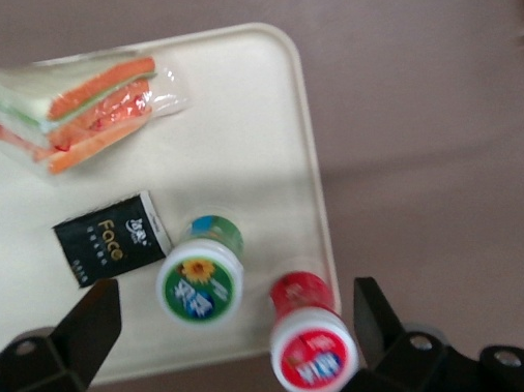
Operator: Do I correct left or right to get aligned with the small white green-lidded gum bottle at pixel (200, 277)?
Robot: Left.
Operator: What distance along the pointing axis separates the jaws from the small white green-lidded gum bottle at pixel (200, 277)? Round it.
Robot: Approximately 10 centimetres.
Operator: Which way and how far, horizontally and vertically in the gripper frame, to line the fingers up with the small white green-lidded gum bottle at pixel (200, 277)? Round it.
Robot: 3 centimetres left, 5 centimetres down.
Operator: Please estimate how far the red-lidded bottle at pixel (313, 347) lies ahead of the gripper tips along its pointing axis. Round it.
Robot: Approximately 9 centimetres.
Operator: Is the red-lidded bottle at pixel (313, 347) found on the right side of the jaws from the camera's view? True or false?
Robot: True.
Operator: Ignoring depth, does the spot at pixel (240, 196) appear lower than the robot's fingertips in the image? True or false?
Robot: False.
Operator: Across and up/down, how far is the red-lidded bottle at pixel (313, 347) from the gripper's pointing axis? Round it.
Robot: 4 centimetres right, 9 centimetres down.
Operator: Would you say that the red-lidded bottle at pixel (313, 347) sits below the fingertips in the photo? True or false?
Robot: True.
